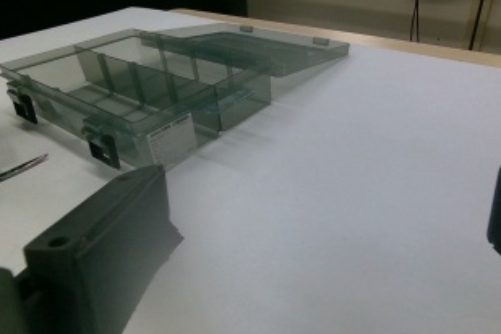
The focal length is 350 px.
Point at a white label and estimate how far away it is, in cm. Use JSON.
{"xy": [172, 143], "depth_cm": 23.0}
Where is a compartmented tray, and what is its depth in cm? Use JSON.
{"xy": [146, 91], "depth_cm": 29.9}
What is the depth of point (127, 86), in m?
0.31
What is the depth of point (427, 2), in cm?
139.8
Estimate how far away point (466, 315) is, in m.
0.14
